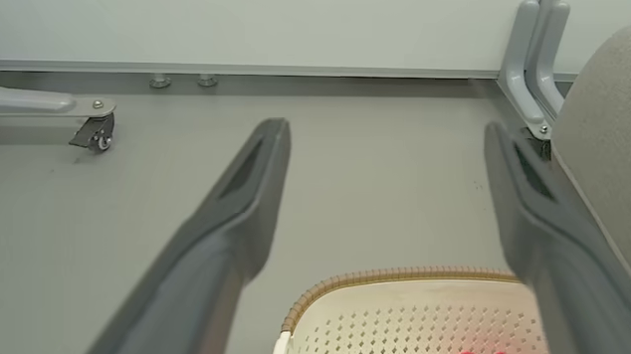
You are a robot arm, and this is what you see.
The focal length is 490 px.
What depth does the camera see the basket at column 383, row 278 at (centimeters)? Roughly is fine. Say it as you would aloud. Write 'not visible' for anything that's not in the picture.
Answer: forty-eight centimetres
